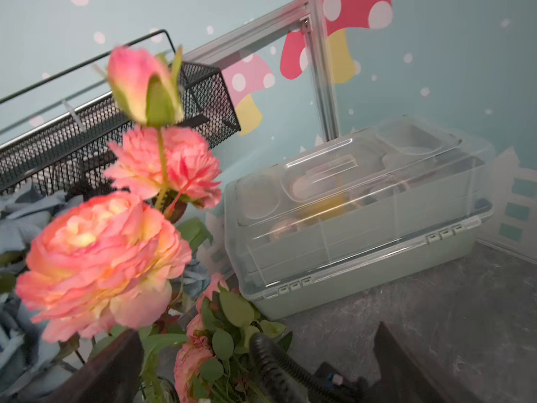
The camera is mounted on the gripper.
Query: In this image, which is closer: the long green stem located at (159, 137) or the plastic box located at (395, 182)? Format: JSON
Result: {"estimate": "long green stem"}
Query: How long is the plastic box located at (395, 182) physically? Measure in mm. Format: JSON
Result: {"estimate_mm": 395}
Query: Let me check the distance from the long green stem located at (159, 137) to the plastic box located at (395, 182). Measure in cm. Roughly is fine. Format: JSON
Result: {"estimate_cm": 32}
